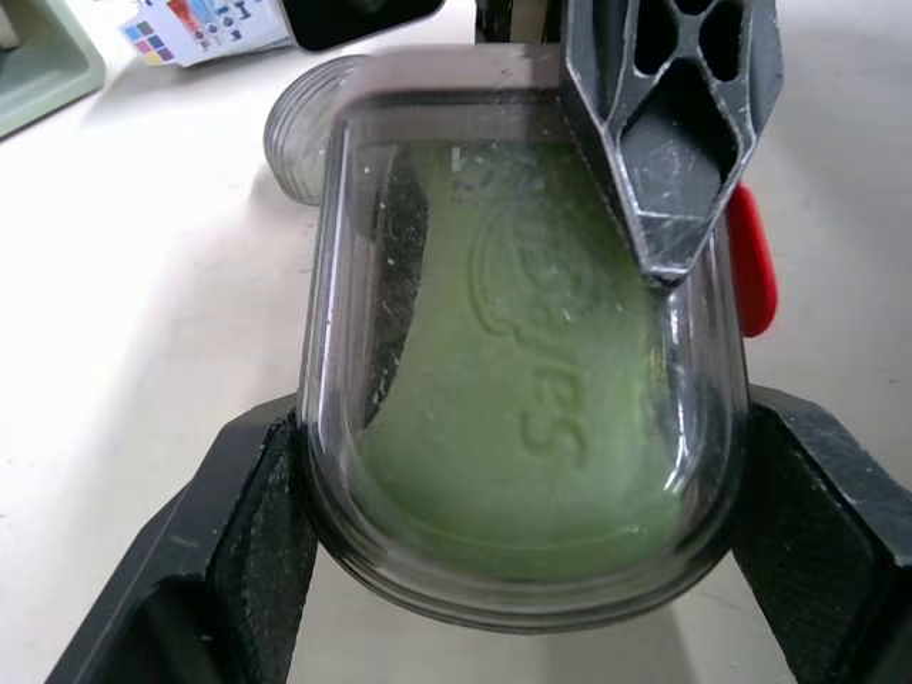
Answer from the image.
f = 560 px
lens-to-green soap bar at (517, 462) distance - 7.2 centimetres
the green soap bar at (517, 462) length - 5.9 centimetres
required jaw opening for the green soap bar at (517, 462) - 3.5 centimetres
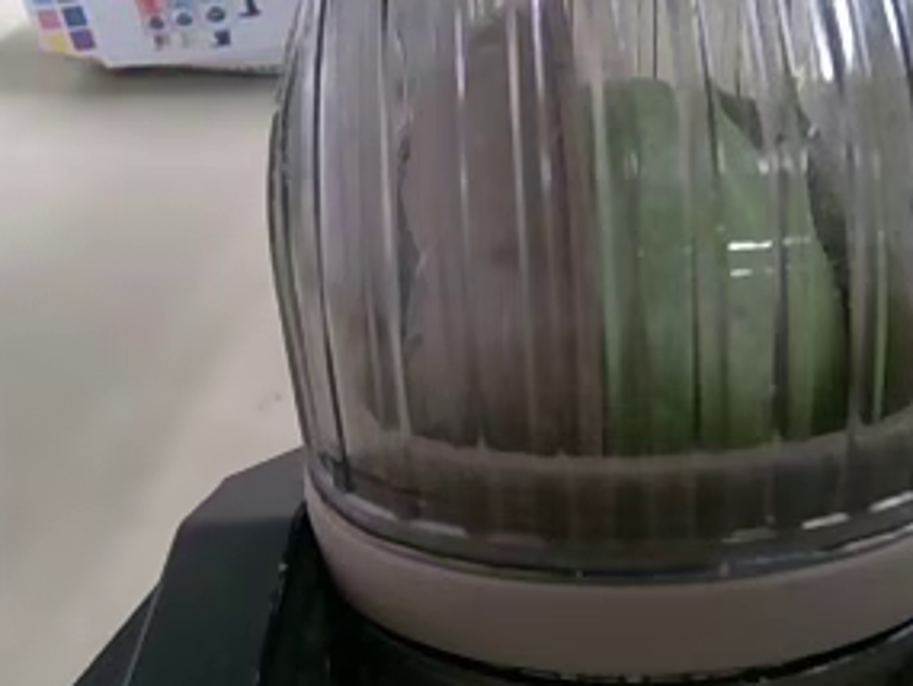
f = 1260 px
lens-to-green soap bar at (696, 286) distance - 6.0 centimetres
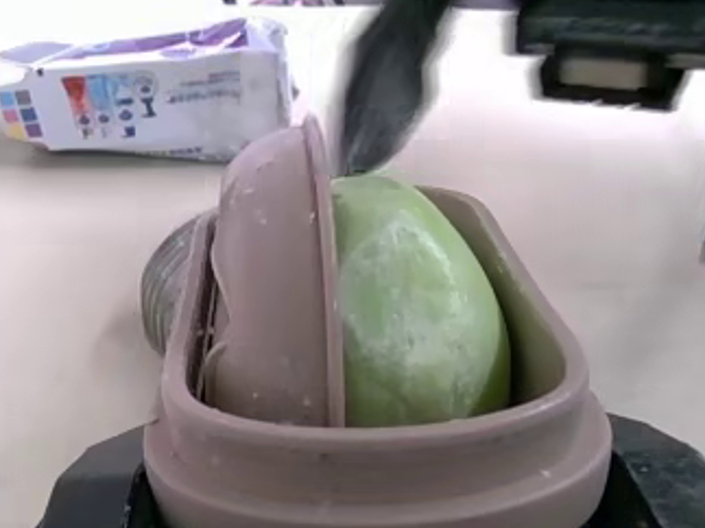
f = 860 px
lens-to-green soap bar at (428, 358) distance - 7.1 centimetres
